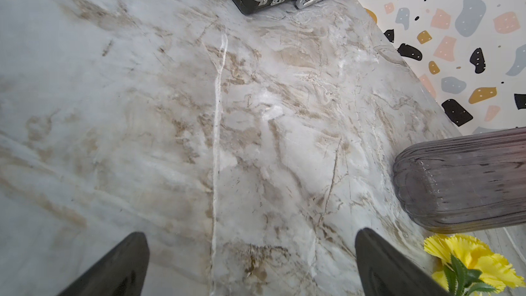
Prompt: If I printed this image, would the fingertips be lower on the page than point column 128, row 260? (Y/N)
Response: N

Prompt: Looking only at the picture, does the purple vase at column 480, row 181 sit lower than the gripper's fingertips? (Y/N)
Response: N

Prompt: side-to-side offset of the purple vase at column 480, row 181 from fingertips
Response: right 8.9 in

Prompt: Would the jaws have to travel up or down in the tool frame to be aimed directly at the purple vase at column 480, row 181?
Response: down

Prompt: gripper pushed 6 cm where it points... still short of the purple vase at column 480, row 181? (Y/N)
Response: Y

